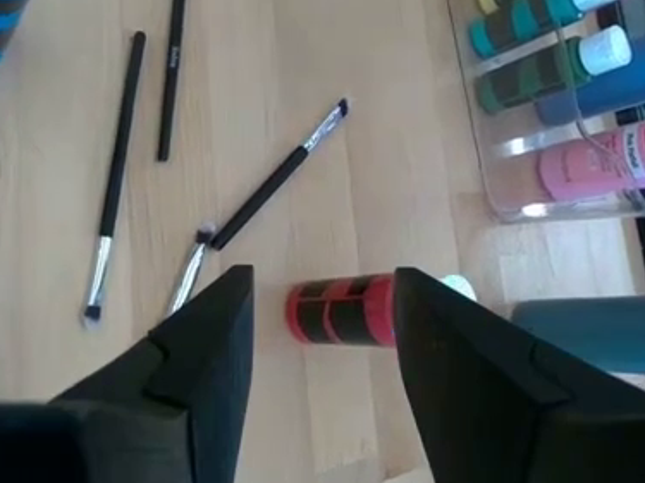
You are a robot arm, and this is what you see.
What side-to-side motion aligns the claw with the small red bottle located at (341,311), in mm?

19 millimetres to the right

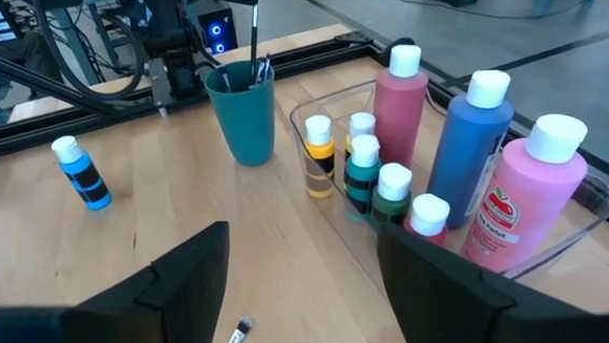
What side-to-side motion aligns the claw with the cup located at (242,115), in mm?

50 millimetres to the left

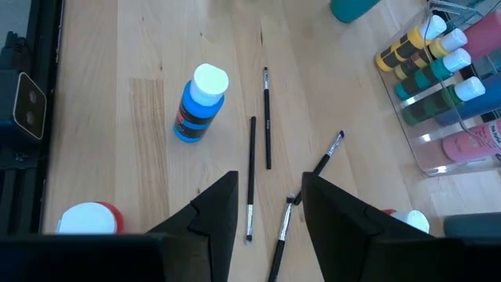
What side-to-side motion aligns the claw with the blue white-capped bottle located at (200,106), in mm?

51 millimetres to the left

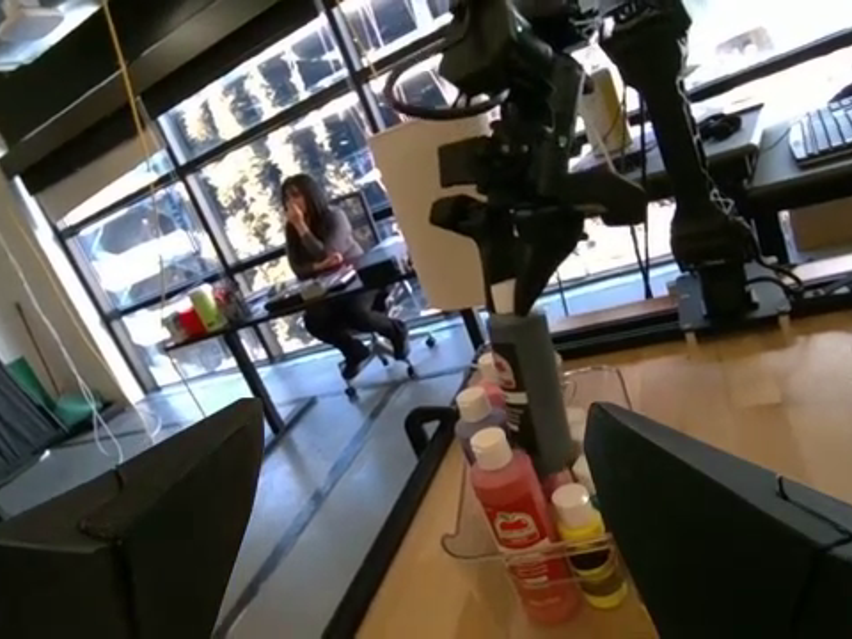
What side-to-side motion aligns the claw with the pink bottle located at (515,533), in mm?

100 millimetres to the right

